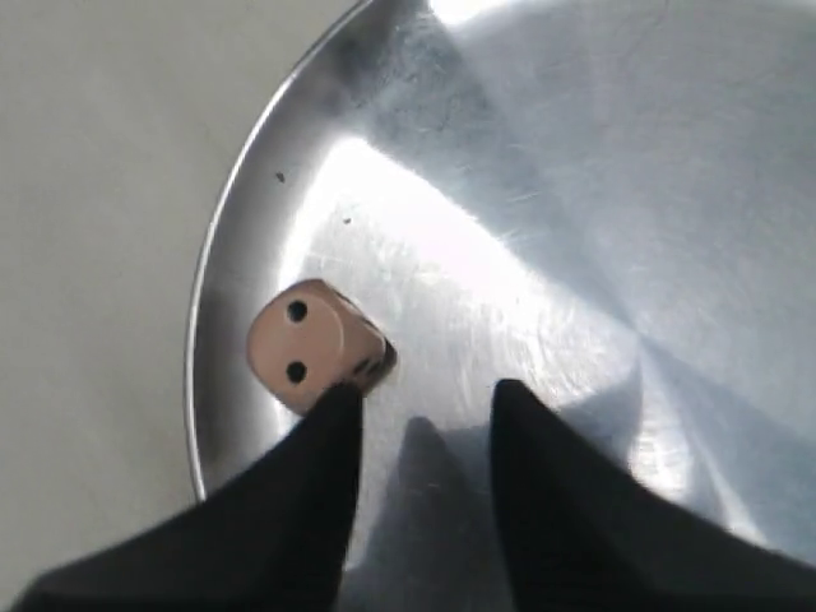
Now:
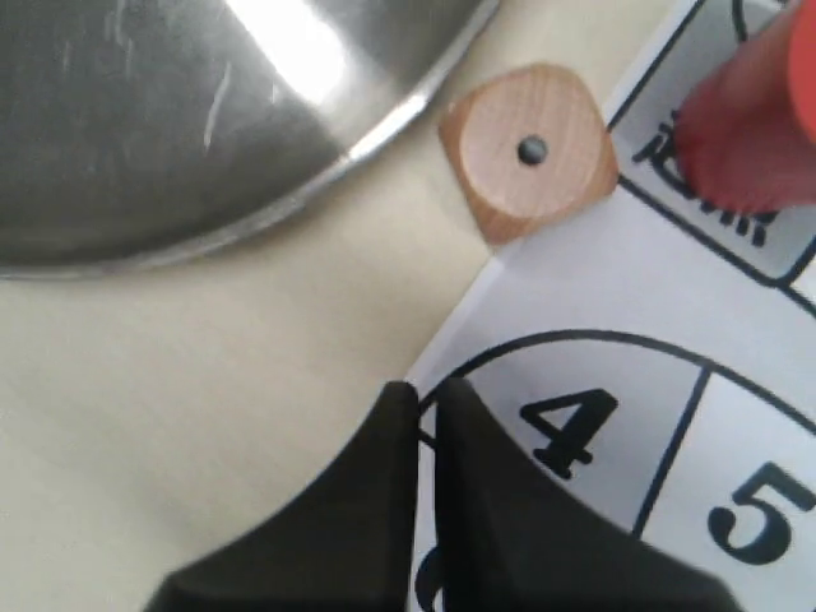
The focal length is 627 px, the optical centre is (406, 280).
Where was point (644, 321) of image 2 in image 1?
out of view
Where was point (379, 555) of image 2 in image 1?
on the gripper
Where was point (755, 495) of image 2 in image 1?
out of view
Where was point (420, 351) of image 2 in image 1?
out of view
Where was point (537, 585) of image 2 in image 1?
on the gripper
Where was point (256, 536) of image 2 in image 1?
on the gripper
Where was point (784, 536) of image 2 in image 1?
out of view
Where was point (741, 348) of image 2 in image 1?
out of view
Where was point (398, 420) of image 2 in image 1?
on the gripper
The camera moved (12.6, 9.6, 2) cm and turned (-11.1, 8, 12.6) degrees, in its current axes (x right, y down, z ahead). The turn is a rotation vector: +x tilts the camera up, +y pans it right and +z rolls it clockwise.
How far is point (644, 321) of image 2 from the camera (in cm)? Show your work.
Match in image 1: out of view, so can't triangulate
Depth ≈ 14.9 cm
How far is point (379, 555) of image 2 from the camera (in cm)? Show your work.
Match in image 1: it moves with the camera, so can't triangulate
Depth ≈ 6.0 cm
